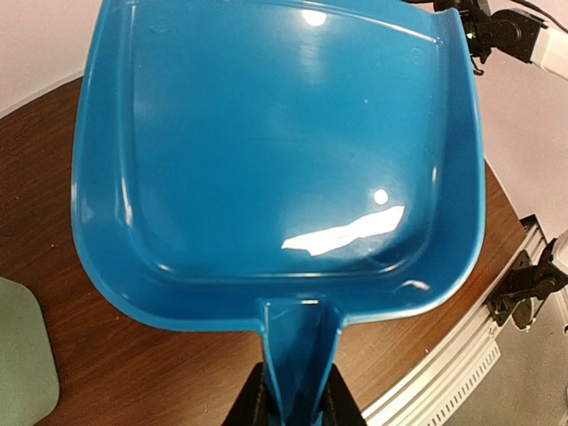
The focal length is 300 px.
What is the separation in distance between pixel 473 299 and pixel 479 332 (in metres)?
0.063

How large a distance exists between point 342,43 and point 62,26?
1.731 feet

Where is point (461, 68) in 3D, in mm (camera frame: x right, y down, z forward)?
(60, -54, 84)

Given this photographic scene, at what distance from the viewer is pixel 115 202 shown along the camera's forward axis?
76 mm

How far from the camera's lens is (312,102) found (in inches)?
3.46

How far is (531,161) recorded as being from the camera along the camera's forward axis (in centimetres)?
51.4

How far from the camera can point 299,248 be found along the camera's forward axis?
90 mm

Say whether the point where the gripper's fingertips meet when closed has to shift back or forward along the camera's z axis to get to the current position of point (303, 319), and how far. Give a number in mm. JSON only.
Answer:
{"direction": "back", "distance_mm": 17}

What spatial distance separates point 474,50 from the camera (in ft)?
0.965

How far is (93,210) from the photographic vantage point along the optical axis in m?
0.066

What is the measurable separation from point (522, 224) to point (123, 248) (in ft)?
2.676

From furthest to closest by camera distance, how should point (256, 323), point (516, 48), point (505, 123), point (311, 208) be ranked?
point (505, 123) → point (516, 48) → point (311, 208) → point (256, 323)

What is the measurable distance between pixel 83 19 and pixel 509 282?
0.913 metres

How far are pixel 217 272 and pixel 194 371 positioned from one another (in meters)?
0.309

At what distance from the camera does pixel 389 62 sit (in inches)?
3.57

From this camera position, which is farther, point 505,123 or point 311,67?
point 505,123

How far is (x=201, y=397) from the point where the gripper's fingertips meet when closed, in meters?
0.301

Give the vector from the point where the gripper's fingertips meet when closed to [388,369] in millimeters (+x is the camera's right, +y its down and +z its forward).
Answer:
(141, 163, 293)

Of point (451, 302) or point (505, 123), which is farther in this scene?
point (505, 123)

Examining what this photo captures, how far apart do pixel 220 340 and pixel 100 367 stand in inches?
6.51

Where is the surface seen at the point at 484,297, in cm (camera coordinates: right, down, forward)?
(36.3, 14.2, 47.0)

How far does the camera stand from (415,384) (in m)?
0.387

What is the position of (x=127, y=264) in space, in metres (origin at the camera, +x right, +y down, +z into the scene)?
(-0.046, 0.012, 0.075)

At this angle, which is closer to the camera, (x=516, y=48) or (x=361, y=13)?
(x=361, y=13)

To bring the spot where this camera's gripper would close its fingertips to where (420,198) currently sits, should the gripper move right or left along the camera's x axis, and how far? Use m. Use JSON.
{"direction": "right", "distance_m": 0.043}

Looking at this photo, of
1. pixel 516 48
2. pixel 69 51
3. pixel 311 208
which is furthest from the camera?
pixel 69 51

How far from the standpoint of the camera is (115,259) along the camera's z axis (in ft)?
0.233
